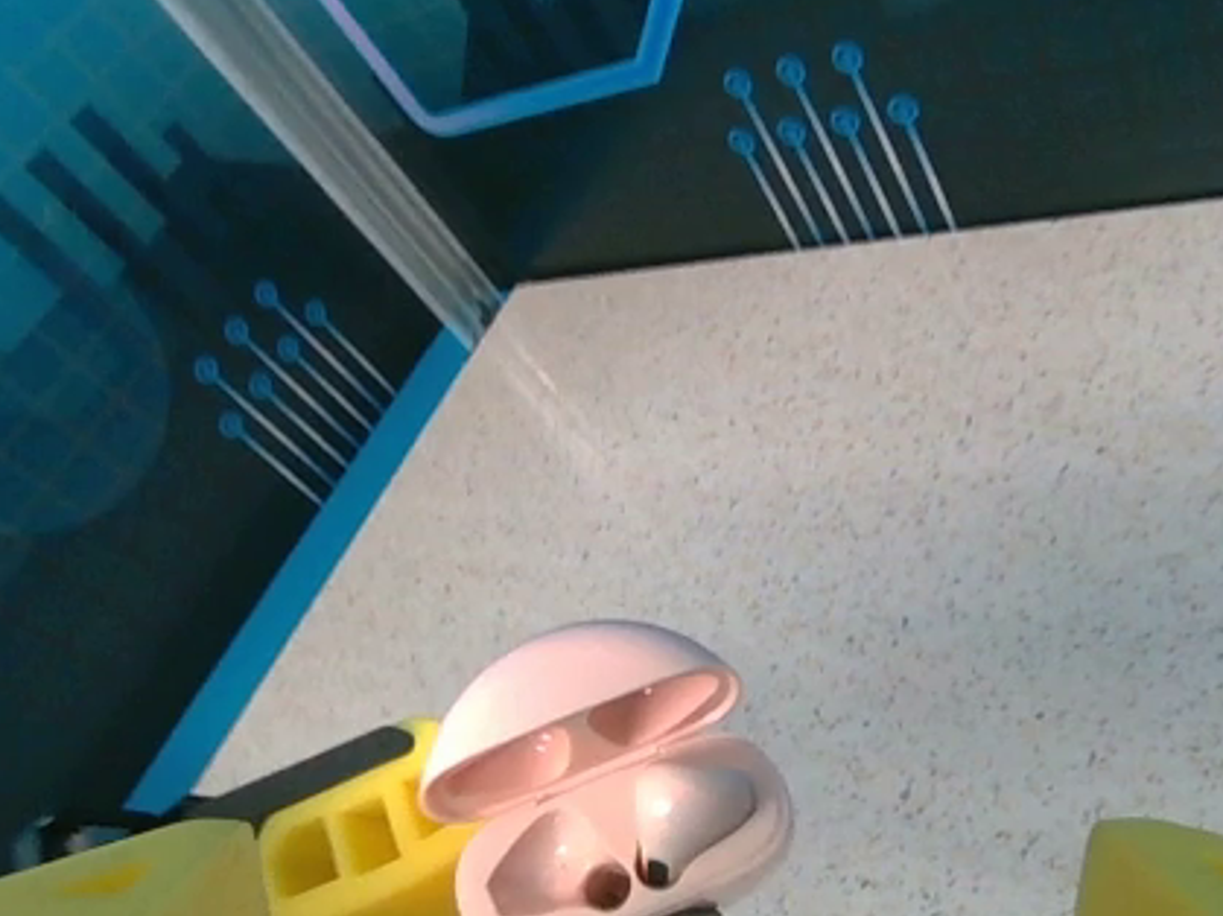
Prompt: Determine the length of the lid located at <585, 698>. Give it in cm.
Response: 4.1 centimetres

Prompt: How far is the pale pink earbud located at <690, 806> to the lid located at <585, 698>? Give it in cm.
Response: 2.1 centimetres

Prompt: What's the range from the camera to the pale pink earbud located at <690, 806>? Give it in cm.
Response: 15.5 centimetres

